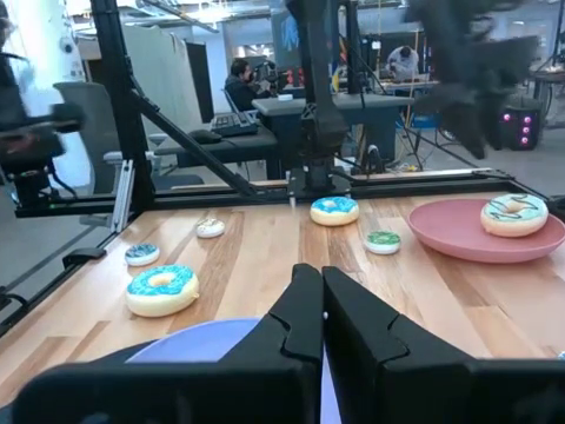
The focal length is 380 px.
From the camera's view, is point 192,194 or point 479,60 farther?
point 192,194

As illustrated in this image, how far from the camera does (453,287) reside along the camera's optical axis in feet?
1.407

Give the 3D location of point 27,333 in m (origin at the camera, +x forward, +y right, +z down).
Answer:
(0.406, -0.272, 0.130)

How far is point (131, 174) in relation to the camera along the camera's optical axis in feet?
2.359

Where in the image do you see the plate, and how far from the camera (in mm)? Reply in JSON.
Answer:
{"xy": [469, 236], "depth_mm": 544}

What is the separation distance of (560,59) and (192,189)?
398.6 centimetres

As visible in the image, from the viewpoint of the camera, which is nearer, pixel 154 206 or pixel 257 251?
pixel 257 251

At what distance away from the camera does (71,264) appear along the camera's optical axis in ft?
1.839

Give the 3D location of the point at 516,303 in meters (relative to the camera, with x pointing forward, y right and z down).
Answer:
(0.391, 0.241, 0.094)

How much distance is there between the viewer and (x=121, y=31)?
671mm

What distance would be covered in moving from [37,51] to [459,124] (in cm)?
247.4

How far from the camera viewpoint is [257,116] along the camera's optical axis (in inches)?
49.36

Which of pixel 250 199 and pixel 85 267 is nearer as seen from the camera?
pixel 85 267

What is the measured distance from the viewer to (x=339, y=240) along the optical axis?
0.574m

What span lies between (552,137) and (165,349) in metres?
4.399

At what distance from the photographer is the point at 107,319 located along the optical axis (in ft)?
1.376

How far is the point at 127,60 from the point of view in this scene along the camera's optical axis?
69.3 centimetres

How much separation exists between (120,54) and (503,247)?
67.9cm

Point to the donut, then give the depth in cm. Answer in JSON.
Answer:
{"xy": [513, 214], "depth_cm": 51.9}
